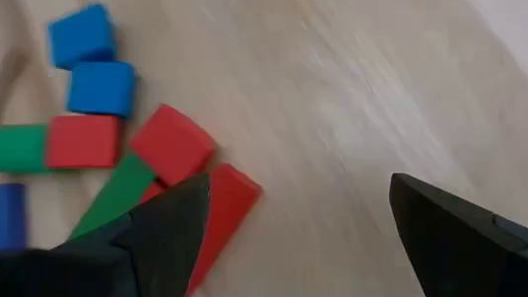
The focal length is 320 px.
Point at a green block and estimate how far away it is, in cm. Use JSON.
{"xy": [0, 148], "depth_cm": 18.3}
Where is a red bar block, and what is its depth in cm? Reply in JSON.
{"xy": [234, 190], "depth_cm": 15.9}
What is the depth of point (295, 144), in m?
0.168
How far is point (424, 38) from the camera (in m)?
0.160
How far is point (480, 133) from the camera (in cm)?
14.7
